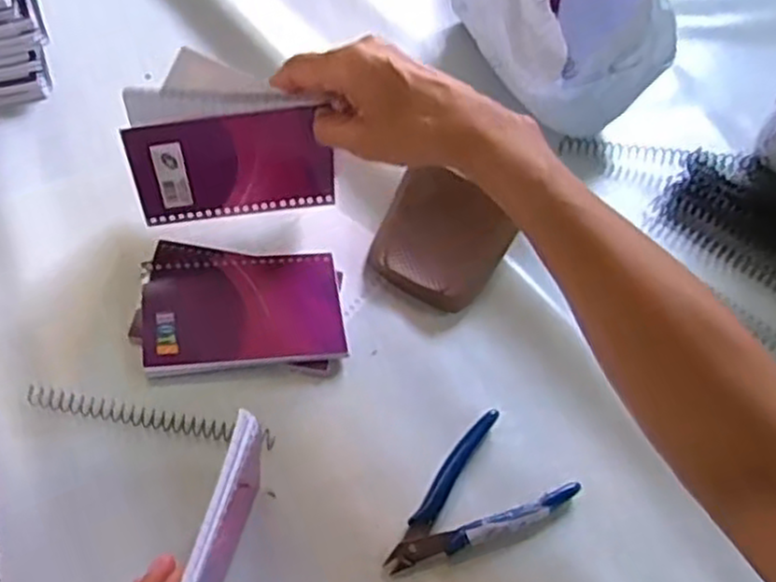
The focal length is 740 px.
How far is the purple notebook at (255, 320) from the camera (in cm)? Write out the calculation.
Edges: (136, 321), (341, 303)
True size across the view ~ 13.6 cm
Apparent size = sqrt((341 - 136)**2 + (321 - 303)**2) = 206 px
Distance from the camera = focal length * true size / apparent size = 740 * 13.6 / 206 = 48.9 cm
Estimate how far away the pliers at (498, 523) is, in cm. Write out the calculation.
Edges: (385, 570), (580, 483)
True size across the view ~ 12.5 cm
Apparent size = sqrt((580 - 385)**2 + (570 - 483)**2) = 214 px
Distance from the camera = focal length * true size / apparent size = 740 * 12.5 / 214 = 43.2 cm
